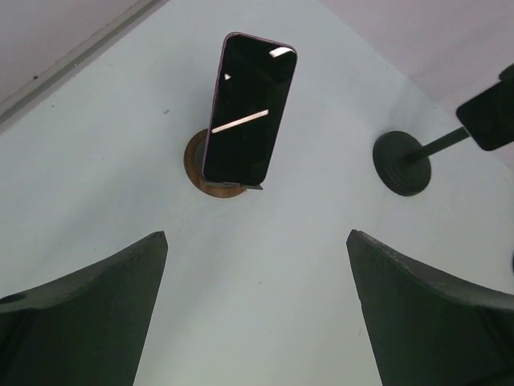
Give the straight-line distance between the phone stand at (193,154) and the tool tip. 10.0 in.
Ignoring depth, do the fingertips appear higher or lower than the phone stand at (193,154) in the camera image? Lower.
